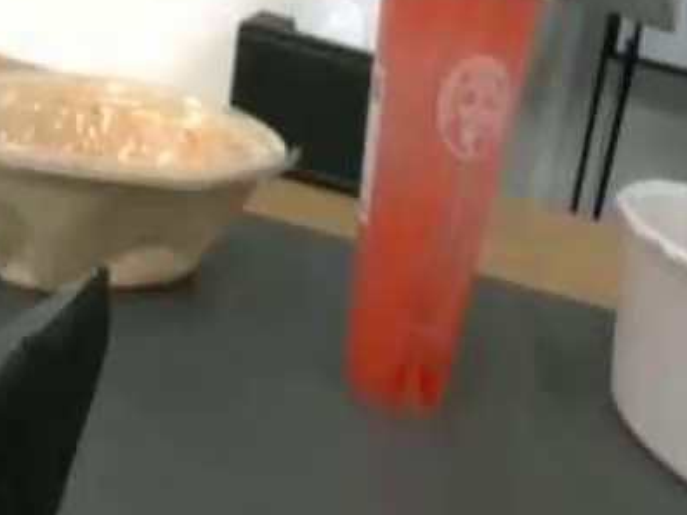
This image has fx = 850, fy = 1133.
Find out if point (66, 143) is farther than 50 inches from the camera no
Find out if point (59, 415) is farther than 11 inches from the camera no
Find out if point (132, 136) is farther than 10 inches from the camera yes
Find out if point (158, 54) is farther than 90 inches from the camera no
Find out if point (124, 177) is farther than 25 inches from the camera no
